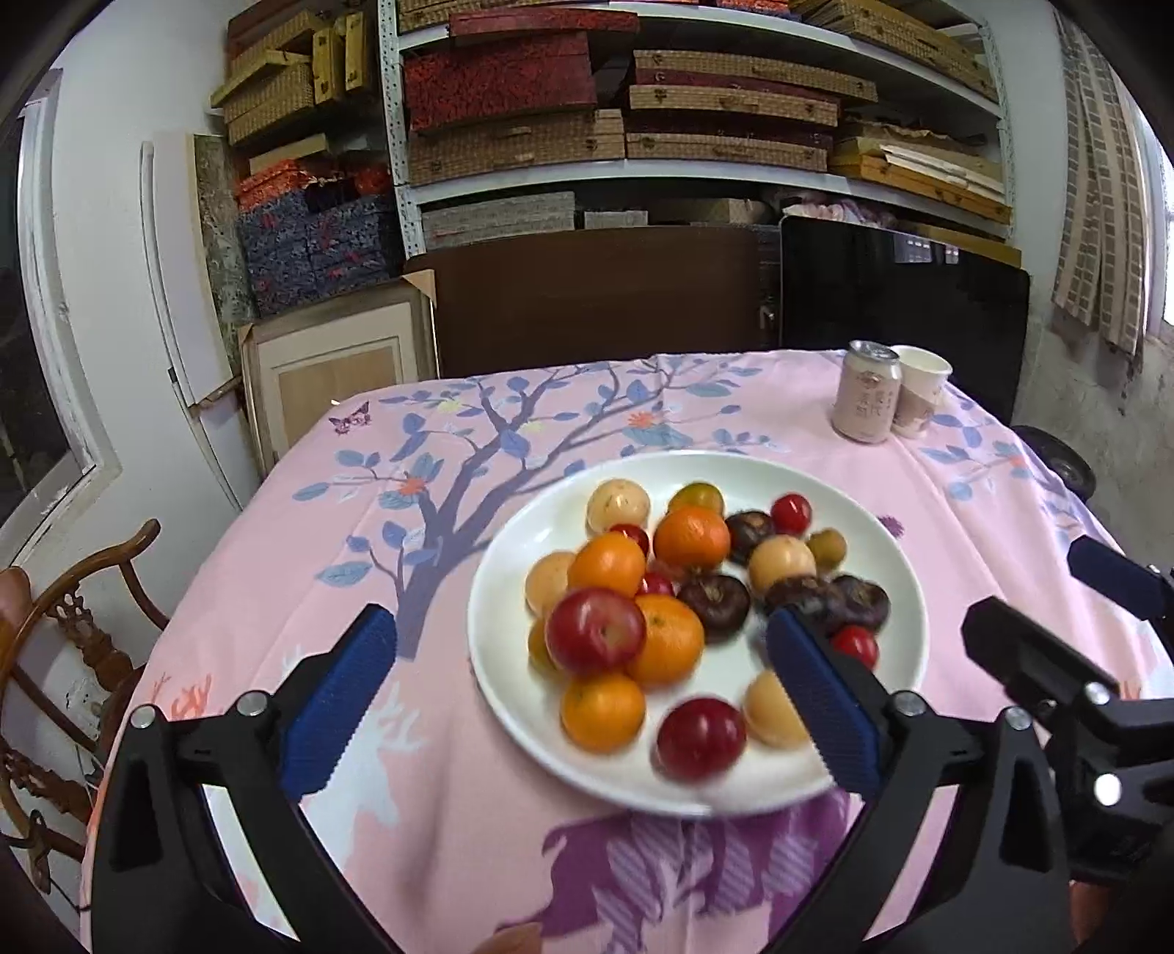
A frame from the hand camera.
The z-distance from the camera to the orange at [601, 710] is 16.9 centimeters.
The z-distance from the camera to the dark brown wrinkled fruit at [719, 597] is 22.8 centimeters.
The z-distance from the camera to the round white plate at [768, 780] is 15.0 centimeters.
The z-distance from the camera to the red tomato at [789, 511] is 27.3 centimeters.
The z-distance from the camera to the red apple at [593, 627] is 16.8 centimeters.
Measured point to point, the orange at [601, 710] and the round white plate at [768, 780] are 8.2 centimeters apart.
